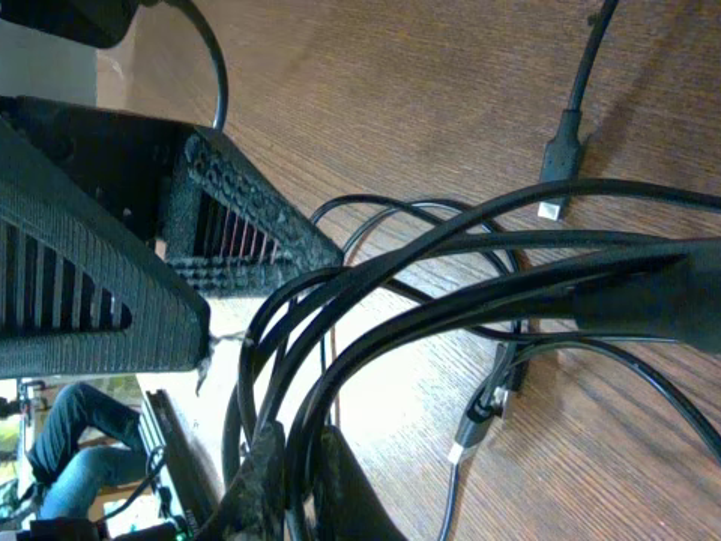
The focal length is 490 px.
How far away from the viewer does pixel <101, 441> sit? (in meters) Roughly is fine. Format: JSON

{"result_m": 1.71}

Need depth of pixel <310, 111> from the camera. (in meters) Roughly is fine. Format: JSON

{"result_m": 0.33}

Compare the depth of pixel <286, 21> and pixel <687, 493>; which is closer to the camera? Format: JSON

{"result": "pixel <687, 493>"}

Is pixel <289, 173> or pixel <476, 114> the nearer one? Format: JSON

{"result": "pixel <476, 114>"}

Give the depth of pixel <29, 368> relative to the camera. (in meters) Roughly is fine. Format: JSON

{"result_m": 0.09}

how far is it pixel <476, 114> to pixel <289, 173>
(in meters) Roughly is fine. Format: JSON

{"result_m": 0.16}

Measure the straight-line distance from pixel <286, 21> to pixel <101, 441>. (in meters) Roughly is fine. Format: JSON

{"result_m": 1.82}

